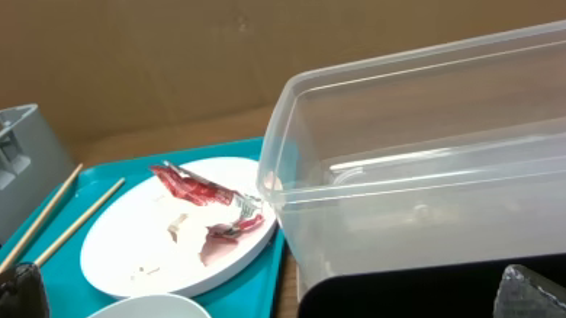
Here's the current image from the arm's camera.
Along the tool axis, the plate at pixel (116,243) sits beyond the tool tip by 0.271 m.
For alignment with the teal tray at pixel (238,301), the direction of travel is left.
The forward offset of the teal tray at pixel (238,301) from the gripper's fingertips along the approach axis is 0.183 m.
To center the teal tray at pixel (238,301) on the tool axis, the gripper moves 0.023 m left and 0.192 m down.
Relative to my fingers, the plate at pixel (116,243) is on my left.
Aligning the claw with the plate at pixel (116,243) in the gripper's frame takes 0.141 m left and 0.212 m down.
